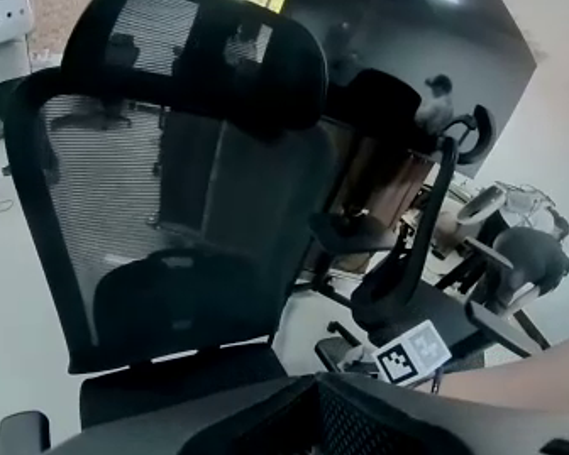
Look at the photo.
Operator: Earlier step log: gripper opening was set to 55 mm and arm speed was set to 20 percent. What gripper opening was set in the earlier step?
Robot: The gripper opening was set to 55 mm.
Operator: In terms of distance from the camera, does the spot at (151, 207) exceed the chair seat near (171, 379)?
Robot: No
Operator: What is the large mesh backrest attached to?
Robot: a black office chair
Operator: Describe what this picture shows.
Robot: A tilted view of a room with black office chairs, a large mesh chair back up close, a dark screen behind, and a black-and-white square marker near the bottom.
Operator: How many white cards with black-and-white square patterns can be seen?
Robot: There is one white card with black-and-white square patterns.
